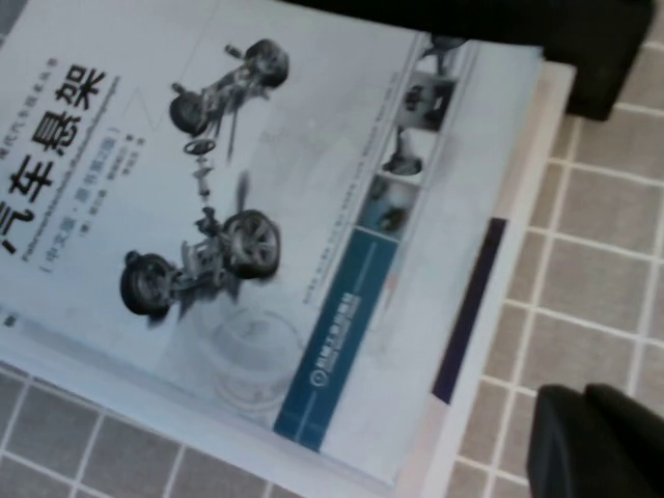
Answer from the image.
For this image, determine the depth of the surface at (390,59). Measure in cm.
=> Around 29.0 centimetres
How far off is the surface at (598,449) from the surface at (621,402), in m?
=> Around 0.014 metres
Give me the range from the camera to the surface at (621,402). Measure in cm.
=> Around 9.7 centimetres
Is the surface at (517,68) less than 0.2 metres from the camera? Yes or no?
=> No
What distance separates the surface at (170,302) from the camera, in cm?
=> Around 28.0 centimetres
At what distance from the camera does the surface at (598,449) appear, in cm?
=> Around 8.7 centimetres
